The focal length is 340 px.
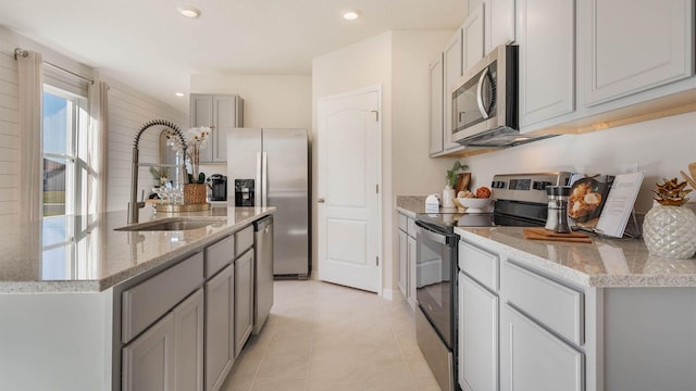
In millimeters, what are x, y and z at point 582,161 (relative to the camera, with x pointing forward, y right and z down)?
(1723, 1200, -175)

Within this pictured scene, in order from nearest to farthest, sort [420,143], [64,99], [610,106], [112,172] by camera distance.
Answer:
[610,106]
[420,143]
[64,99]
[112,172]

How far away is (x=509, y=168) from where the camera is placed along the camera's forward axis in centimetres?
245

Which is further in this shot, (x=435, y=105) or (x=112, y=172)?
(x=112, y=172)

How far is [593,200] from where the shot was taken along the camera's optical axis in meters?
1.39

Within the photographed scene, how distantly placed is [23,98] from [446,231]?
14.0 ft

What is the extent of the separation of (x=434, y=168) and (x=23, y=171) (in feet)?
13.4

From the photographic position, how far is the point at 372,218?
3.44 m

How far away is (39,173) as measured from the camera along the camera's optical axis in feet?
11.5

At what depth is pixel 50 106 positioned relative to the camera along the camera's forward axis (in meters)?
4.02

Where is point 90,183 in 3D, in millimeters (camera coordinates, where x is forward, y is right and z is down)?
(4449, -3402, -165)

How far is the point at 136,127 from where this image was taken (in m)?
5.61

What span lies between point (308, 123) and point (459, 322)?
11.7 feet

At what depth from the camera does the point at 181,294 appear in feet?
4.00

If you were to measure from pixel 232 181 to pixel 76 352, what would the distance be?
10.7 feet

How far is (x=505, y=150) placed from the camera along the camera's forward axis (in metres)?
2.50

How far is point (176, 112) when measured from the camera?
6789 mm

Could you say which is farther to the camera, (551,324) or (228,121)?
(228,121)

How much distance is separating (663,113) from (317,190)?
325 cm

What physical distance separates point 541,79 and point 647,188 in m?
0.62

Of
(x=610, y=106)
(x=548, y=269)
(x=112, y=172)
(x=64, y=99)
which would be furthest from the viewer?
(x=112, y=172)

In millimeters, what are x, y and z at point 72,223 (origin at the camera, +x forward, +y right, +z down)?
(1633, -1338, 135)
